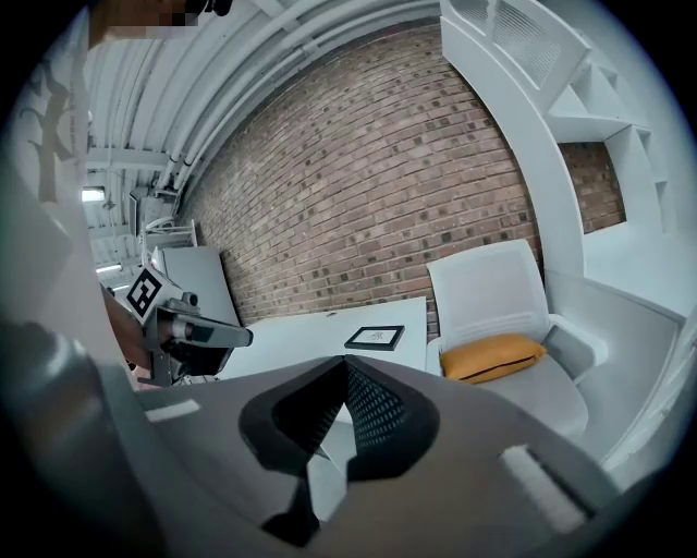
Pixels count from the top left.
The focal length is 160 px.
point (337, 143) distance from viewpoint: 29.6 in
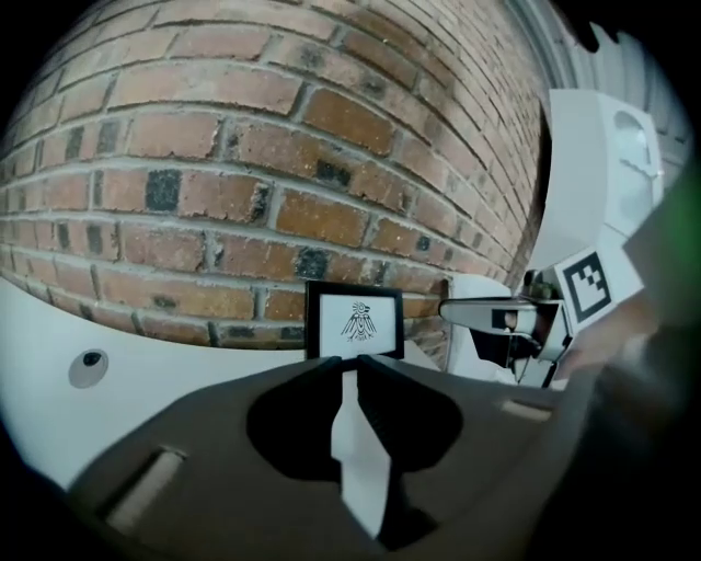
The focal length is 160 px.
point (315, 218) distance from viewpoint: 7.0 in
